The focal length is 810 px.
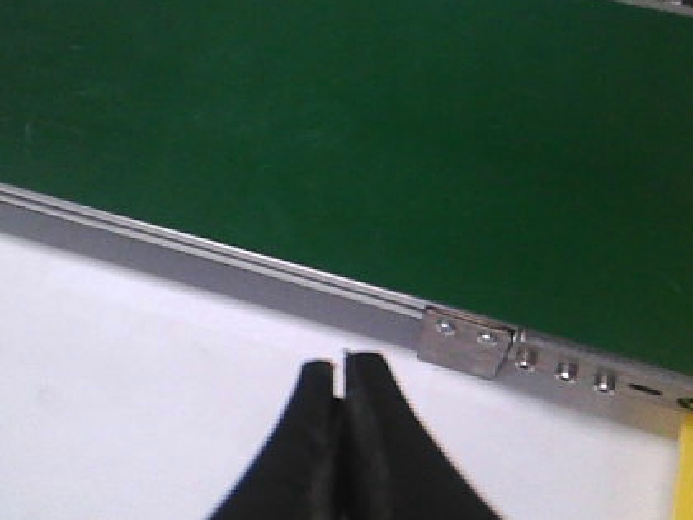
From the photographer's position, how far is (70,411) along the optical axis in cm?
36.0

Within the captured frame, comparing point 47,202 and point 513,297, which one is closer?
point 513,297

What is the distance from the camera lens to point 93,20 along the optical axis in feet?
1.128

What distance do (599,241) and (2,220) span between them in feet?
0.894

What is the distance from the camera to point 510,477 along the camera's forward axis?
1.134ft

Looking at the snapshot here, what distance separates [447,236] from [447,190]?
1.9 cm

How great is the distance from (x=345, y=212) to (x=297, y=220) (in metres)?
0.019

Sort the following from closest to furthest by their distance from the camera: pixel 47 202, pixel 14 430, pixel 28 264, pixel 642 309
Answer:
pixel 642 309
pixel 47 202
pixel 14 430
pixel 28 264

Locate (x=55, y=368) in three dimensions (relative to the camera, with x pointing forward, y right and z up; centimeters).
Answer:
(36.6, -13.0, -4.8)

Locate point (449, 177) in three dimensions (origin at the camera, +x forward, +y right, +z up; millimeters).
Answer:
(315, 40, 32)

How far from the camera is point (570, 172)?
314 millimetres

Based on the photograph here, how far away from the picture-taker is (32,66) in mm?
336

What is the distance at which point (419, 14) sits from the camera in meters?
0.339

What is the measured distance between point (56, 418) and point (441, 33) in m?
0.233

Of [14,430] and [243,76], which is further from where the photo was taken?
[14,430]

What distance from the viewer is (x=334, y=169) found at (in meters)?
0.317

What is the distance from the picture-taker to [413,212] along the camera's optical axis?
1.017 ft

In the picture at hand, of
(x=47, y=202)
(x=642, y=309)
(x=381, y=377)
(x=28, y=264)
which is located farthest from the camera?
(x=28, y=264)

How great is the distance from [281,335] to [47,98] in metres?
0.143

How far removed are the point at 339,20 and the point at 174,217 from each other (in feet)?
0.360

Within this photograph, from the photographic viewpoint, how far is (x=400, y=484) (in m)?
0.082

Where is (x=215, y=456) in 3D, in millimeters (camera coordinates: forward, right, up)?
(351, -55, -83)

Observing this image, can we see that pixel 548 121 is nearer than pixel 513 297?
No
